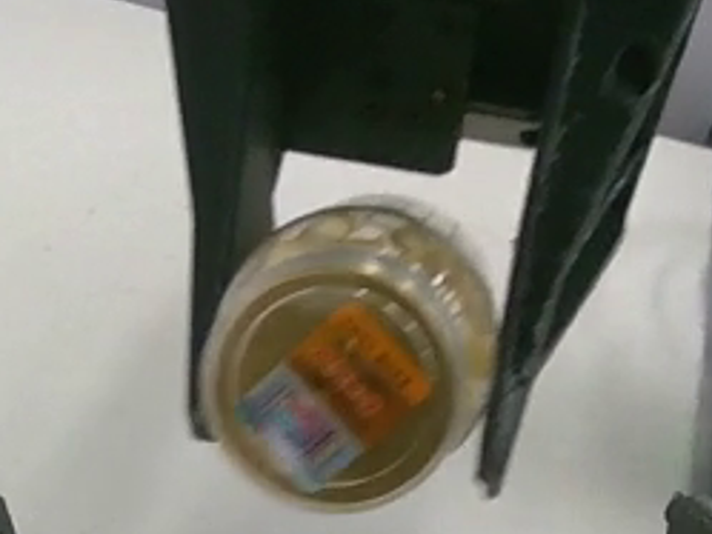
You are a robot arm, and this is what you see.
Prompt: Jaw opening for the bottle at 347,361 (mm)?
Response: About 42 mm

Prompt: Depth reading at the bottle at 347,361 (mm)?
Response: About 164 mm

